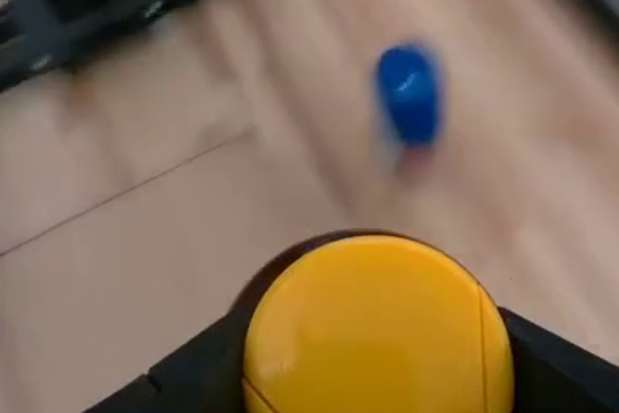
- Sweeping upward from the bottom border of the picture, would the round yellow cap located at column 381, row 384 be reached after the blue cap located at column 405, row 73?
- No
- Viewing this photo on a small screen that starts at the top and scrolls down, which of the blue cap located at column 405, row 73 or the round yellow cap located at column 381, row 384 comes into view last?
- The round yellow cap
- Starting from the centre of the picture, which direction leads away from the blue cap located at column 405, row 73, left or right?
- Left
